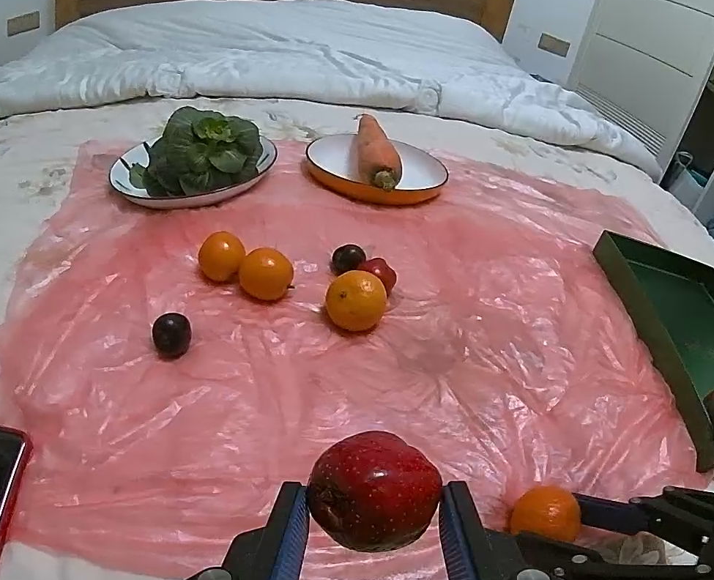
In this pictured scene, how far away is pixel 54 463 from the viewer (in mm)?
205

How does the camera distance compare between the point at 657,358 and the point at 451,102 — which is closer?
the point at 657,358

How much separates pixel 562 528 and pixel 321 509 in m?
0.168

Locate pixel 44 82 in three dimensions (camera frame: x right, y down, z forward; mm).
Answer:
(-641, -474, 703)

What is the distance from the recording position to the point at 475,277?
15.44 inches

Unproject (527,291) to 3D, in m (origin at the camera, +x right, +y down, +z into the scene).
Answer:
(0.151, -0.002, 0.383)

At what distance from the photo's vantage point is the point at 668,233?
2.094ft

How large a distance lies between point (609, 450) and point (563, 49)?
2199mm

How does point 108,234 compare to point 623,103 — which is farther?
point 623,103

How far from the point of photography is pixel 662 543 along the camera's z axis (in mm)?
214

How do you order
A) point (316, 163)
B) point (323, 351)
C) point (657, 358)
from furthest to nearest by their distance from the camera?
point (316, 163)
point (657, 358)
point (323, 351)

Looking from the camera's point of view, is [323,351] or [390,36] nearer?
[323,351]

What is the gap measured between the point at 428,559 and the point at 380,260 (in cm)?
23.0

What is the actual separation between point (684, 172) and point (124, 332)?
1903mm

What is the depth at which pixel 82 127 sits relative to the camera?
615 mm

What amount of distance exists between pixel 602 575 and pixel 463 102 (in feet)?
2.739

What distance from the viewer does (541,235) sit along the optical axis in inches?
18.85

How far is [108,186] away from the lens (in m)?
0.448

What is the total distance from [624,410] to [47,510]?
399mm

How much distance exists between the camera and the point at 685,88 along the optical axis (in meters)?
1.256

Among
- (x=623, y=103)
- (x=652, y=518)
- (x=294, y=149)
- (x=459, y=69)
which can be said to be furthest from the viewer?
(x=623, y=103)

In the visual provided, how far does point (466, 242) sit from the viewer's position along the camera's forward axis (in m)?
0.440

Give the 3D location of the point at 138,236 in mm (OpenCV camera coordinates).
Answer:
(-196, -56, 374)
